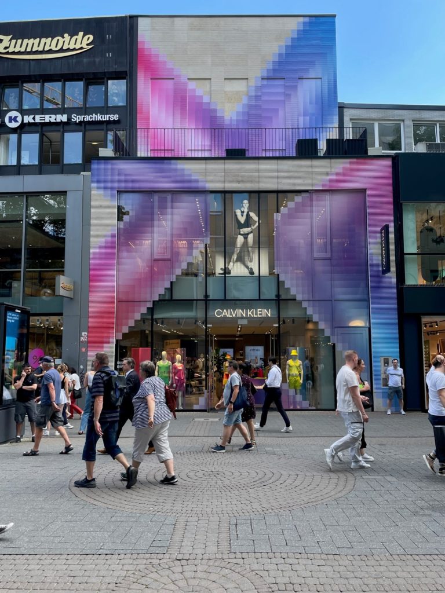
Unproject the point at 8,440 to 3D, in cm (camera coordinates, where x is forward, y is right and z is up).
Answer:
(1099, -450, -305)

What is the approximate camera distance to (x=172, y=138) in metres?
19.6

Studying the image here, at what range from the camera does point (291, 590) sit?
13.0 feet

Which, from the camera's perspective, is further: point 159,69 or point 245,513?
point 159,69

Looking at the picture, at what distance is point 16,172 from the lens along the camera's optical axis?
69.6 ft

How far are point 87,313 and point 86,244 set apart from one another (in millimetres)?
2524

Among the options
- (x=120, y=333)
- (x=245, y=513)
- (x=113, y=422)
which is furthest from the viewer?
(x=120, y=333)

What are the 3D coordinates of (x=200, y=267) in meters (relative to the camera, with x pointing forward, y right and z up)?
(17.88, -0.74, 0.98)

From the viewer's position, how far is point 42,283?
18.9m

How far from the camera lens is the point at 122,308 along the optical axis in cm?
1770

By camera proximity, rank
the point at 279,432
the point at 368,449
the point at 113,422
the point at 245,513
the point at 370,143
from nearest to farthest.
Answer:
the point at 245,513, the point at 113,422, the point at 368,449, the point at 279,432, the point at 370,143

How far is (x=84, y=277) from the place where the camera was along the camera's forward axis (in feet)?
59.9

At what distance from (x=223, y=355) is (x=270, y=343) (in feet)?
5.41

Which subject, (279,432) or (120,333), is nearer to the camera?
(279,432)

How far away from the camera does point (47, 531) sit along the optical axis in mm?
5270

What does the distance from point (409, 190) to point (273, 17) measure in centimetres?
884

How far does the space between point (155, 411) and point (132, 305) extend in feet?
35.4

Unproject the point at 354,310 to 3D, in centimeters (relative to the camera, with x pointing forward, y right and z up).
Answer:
(1752, 445, -46)

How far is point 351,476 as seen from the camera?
301 inches

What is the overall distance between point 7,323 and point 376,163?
1320cm

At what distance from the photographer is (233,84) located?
20.1 metres

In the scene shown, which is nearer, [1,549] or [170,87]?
[1,549]

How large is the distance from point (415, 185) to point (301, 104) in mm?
5405
